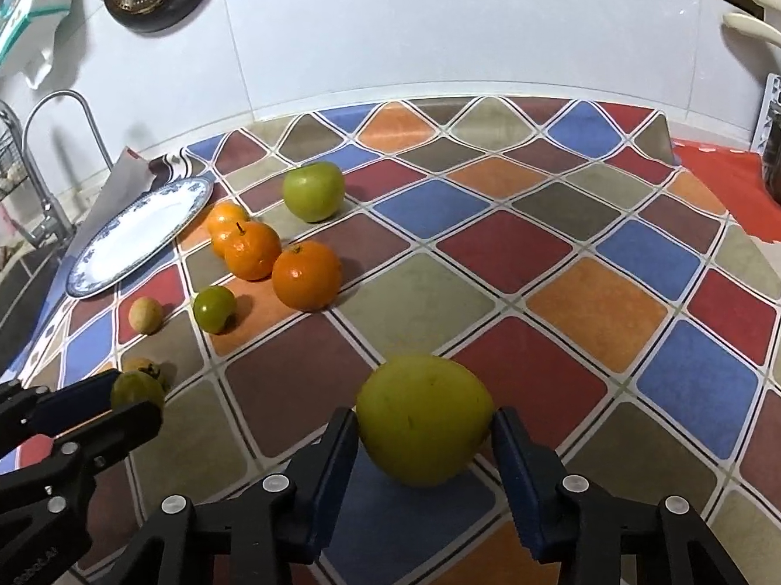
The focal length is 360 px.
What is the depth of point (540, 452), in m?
0.092
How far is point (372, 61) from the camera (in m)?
0.344
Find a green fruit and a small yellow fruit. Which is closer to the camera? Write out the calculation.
Green fruit: at (424, 410), depth ≈ 11.0 cm
Small yellow fruit: at (145, 317), depth ≈ 19.4 cm
Compare the depths: 11.0 < 19.4
Closer: green fruit
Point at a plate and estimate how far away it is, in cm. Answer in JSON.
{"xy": [125, 243], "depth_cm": 30.5}
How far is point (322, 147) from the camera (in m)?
0.386
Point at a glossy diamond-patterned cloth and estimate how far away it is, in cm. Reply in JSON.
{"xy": [541, 243], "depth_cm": 23.0}
